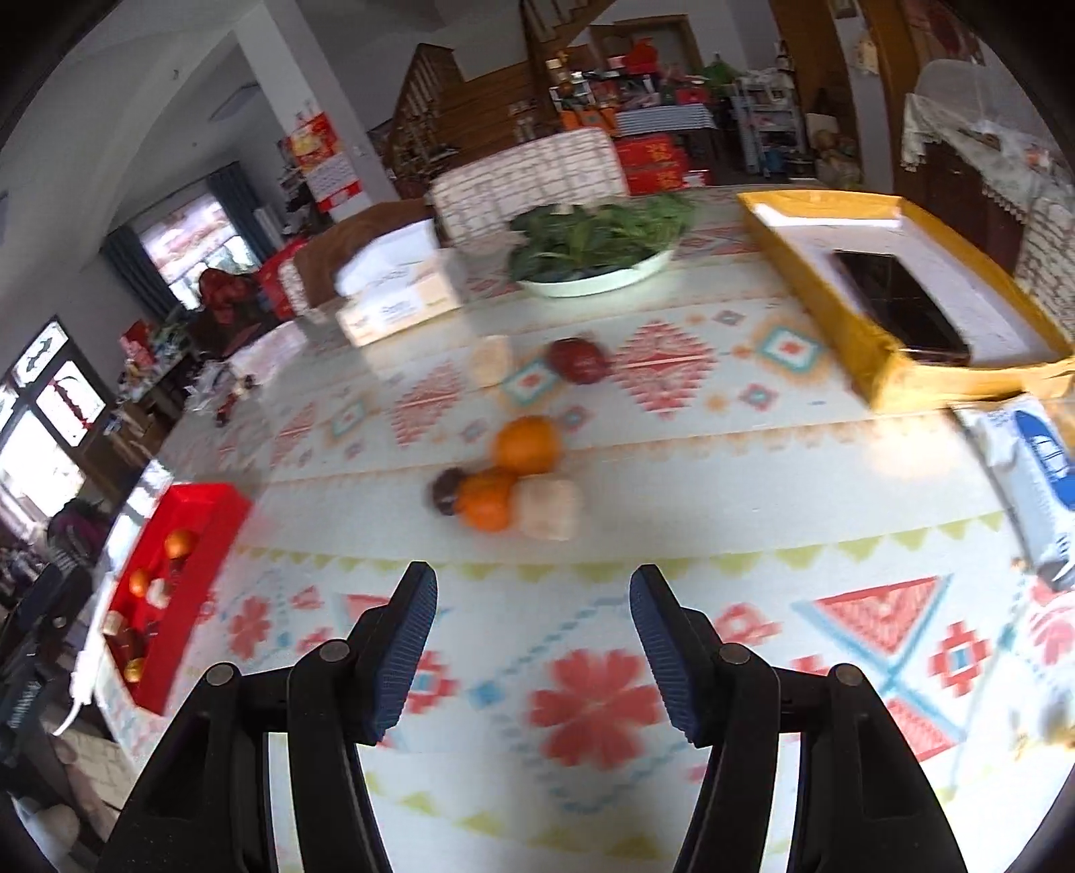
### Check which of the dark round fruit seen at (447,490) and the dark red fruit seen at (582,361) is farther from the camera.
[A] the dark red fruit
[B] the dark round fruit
A

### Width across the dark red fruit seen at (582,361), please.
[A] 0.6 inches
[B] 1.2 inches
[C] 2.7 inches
B

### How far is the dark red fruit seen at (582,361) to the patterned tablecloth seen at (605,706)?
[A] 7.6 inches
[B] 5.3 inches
A

